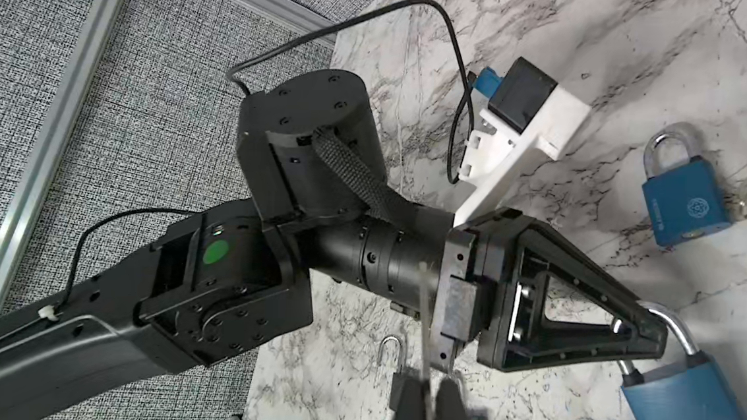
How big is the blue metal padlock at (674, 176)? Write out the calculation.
Physical span: about 6.6 cm
Edges: (660, 131), (695, 237)
Span in the image = sqrt((695 - 660)^2 + (237 - 131)^2) = 112 px
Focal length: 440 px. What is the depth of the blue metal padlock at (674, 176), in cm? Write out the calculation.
Depth = focal length * physical span / span in the image = 440 * 6.6 / 112 = 25.9 cm
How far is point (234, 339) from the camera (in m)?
0.255
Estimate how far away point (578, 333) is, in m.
0.225
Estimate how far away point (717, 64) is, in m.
0.257
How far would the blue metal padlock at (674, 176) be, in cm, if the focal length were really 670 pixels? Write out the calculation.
Depth = focal length * physical span / span in the image = 670 * 6.6 / 112 = 39.5 cm
